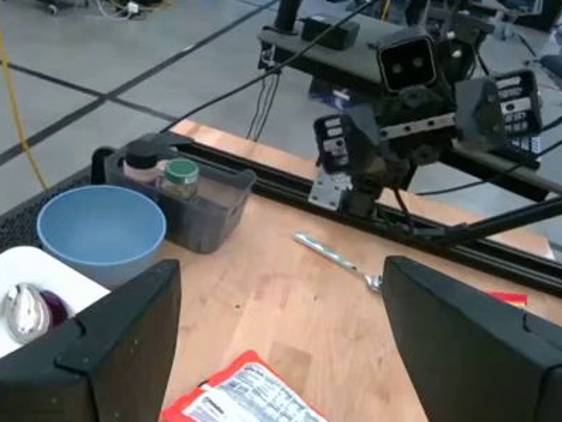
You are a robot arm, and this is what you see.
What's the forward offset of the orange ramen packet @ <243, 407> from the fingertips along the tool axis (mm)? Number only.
239
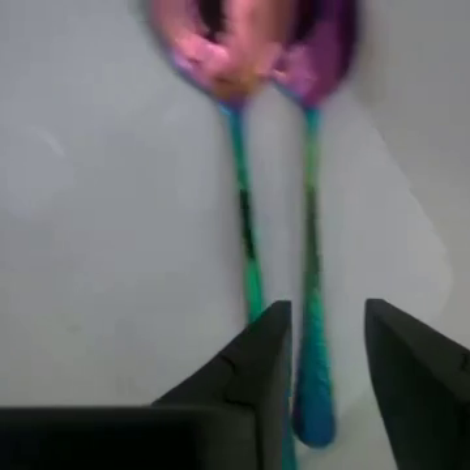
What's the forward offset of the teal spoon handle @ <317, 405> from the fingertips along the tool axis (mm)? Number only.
32
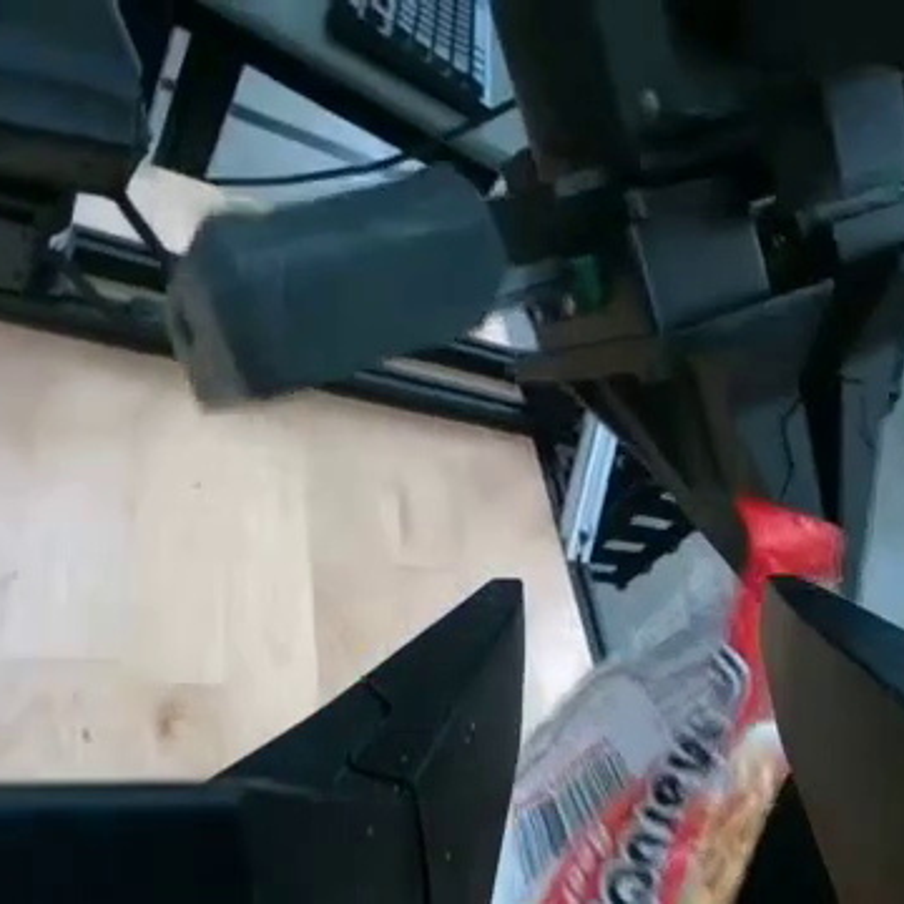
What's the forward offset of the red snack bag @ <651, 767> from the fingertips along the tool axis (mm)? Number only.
15
